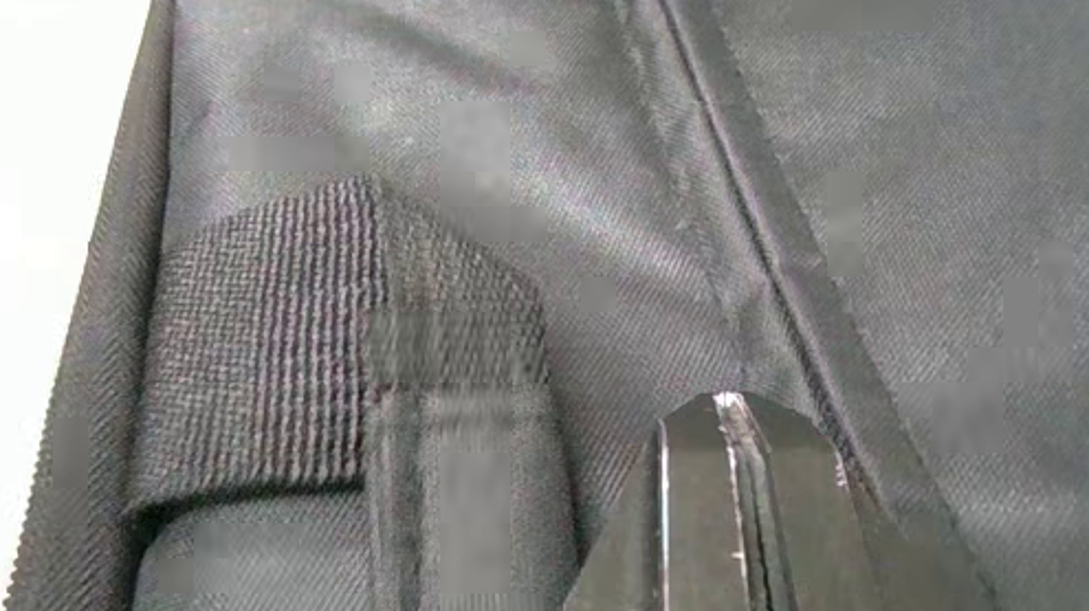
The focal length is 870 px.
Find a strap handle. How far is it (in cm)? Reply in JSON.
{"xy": [346, 392], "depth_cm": 9.8}
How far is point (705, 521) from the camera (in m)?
0.069
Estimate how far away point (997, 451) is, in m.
0.094
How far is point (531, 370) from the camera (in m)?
0.102
